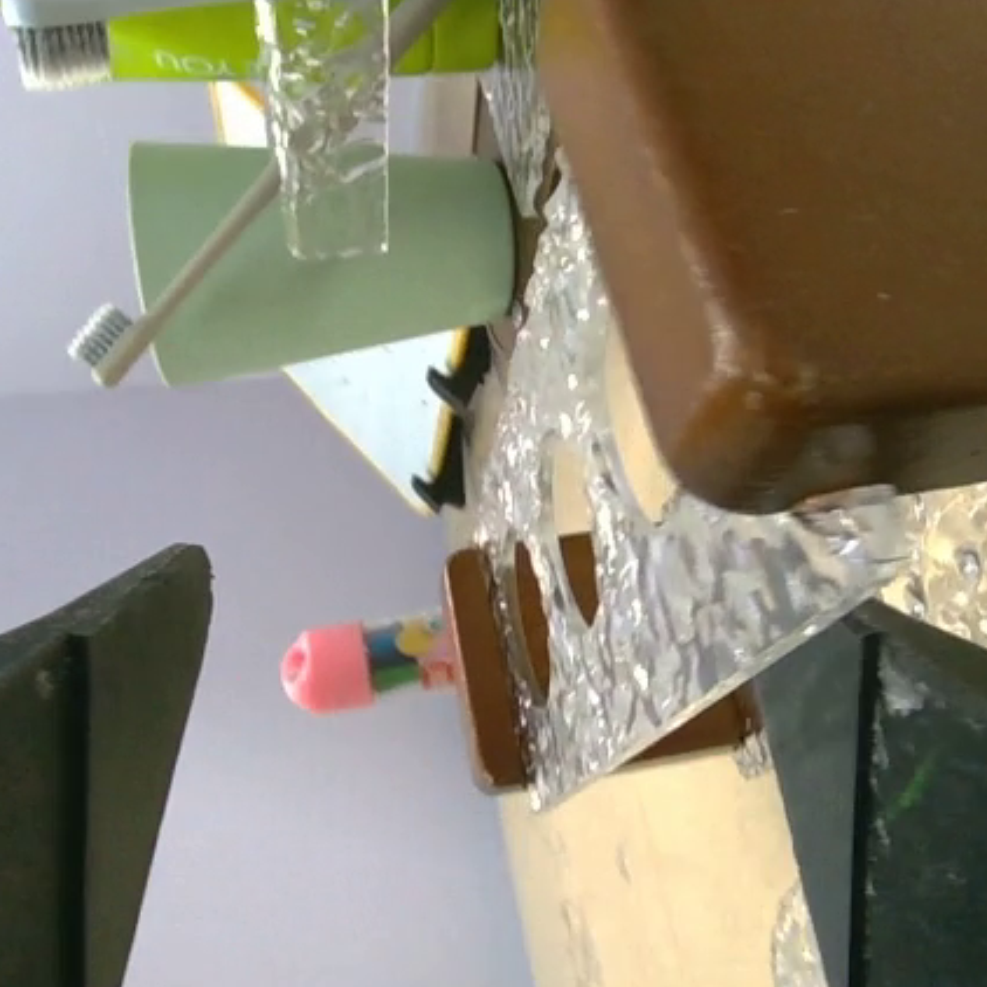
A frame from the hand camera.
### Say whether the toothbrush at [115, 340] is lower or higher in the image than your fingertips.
The toothbrush at [115, 340] is higher in the image.

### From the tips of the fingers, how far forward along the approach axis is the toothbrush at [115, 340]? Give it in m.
Still 0.113 m.

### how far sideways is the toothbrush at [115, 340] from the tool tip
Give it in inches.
4.1 in left, more or less.

